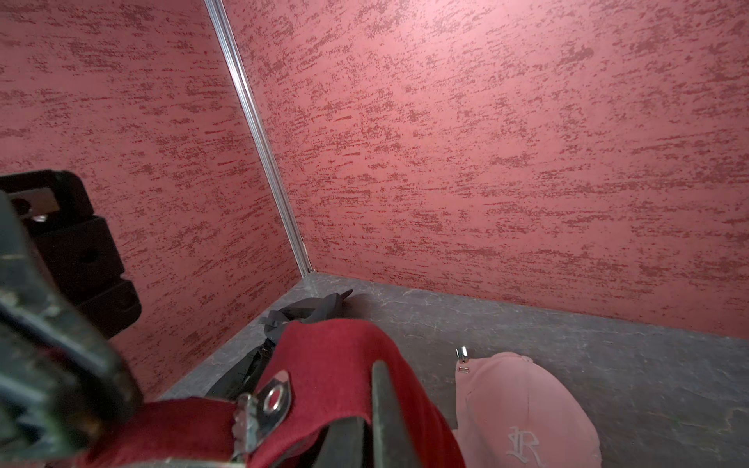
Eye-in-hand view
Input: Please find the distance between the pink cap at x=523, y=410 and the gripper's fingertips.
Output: 39.7 cm
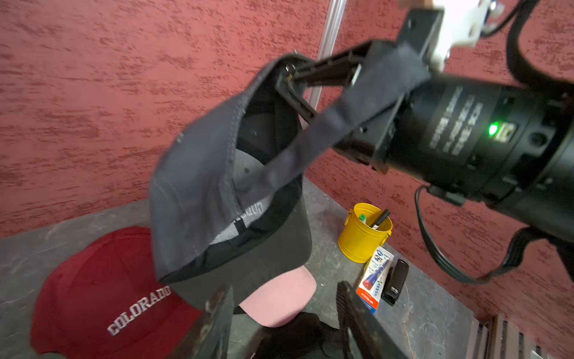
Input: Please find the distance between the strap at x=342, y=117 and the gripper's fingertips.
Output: 8.3 cm
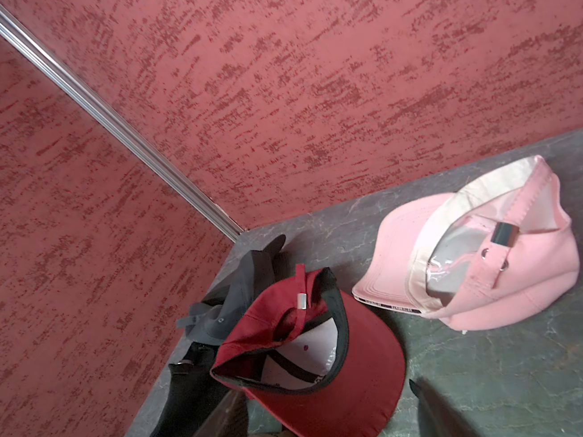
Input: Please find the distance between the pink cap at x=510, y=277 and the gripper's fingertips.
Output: 23.3 cm
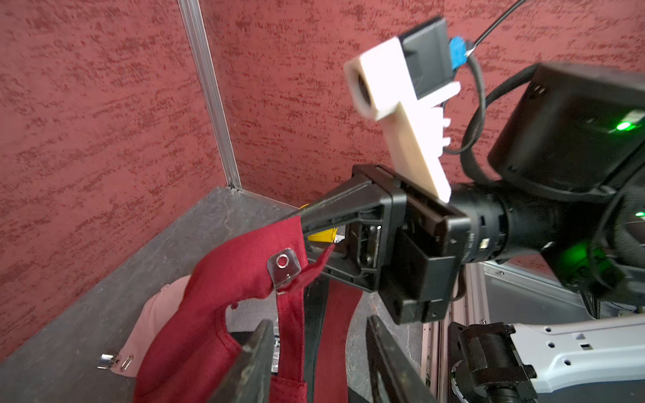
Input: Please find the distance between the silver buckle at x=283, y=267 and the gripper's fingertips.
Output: 3.8 cm
